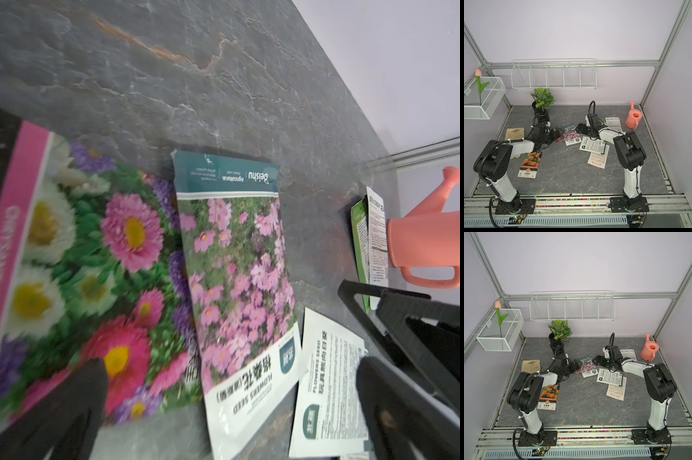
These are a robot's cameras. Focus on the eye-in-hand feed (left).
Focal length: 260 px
### In the wrist view, how should the gripper be shifted to sit in line with the mixed-flower packet at (93, 246)? Roughly is fine. Tell me briefly.
Go 61 millimeters to the left and 27 millimeters up.

### Range to the mixed-flower packet at (93, 246)? Roughly is fine. Tell me briefly.
Depth: 119 millimeters.

